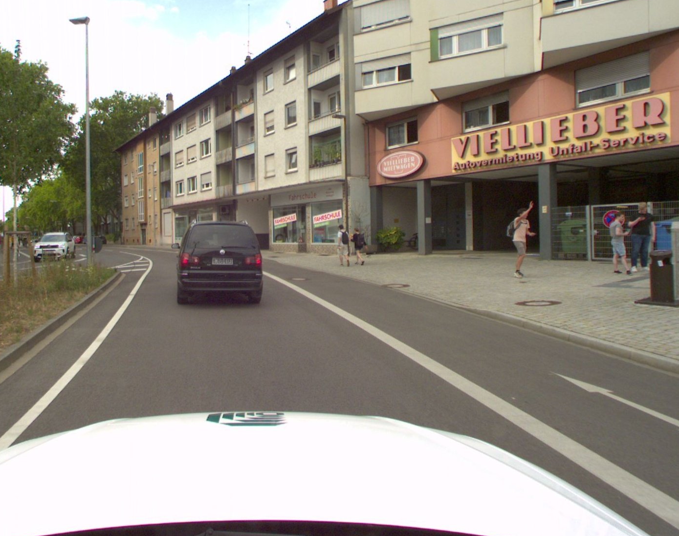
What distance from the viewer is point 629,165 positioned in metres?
21.4

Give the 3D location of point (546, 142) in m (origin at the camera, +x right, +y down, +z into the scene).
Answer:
(7.24, -4.58, 19.03)

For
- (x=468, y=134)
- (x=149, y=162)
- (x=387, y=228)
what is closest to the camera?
(x=468, y=134)

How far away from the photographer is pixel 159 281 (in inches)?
502

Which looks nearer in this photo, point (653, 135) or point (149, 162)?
point (653, 135)

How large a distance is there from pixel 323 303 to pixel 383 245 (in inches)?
636

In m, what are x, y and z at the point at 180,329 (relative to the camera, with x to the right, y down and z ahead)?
(-2.38, 0.91, 6.77)

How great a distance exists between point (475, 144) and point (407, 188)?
7.04 m

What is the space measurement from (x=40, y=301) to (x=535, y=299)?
9.79 meters

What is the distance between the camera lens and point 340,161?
83.7 feet

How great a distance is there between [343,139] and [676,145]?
44.1 ft

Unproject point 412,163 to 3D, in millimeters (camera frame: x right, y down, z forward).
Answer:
(3217, -4900, 23427)

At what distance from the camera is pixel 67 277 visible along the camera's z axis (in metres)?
9.65

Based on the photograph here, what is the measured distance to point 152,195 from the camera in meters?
49.4

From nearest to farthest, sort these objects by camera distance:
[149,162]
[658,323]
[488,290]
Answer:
[658,323] < [488,290] < [149,162]

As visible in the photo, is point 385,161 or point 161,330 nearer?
point 161,330

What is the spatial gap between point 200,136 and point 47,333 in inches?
1429

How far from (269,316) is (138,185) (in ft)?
171

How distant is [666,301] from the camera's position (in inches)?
375

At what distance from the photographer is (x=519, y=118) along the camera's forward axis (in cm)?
1971

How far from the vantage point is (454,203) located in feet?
100

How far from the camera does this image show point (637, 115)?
1683 cm

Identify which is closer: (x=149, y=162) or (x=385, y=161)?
(x=385, y=161)
